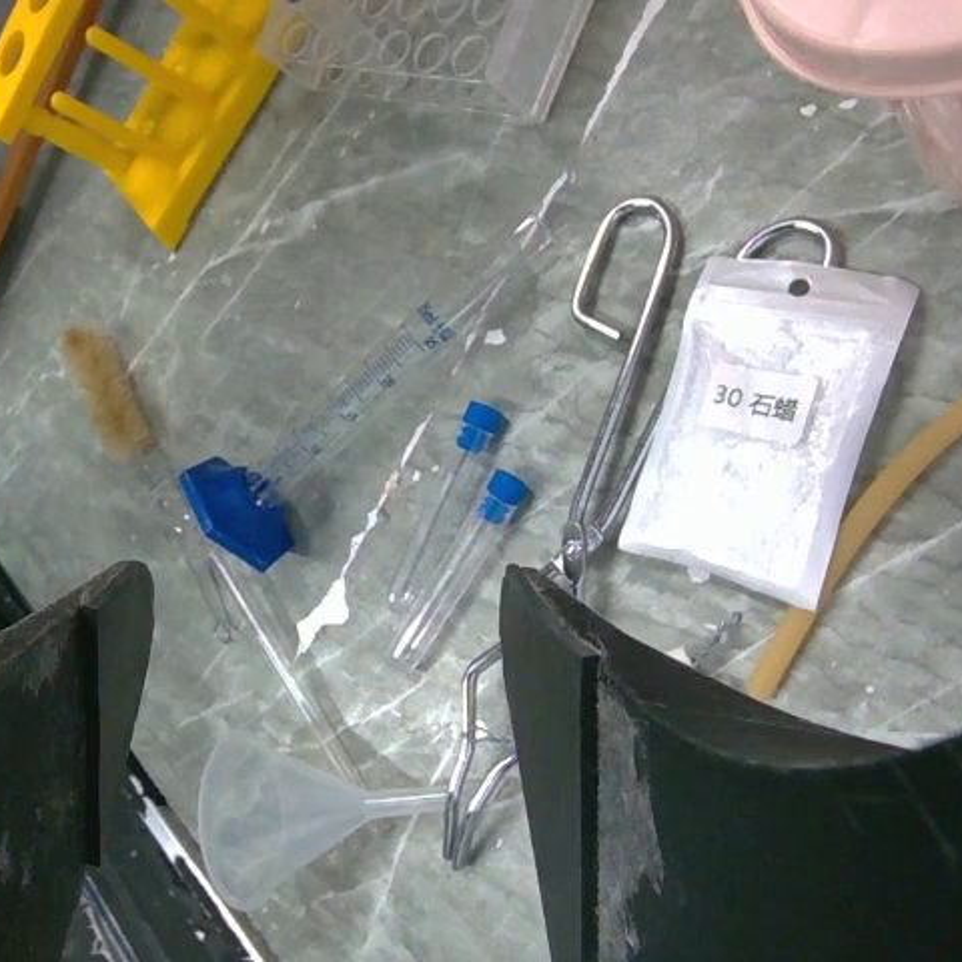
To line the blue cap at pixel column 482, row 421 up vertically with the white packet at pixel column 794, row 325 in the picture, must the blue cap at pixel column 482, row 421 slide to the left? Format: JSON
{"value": "no"}
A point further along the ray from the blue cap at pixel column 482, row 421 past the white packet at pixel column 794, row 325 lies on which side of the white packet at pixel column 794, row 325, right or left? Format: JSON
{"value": "right"}
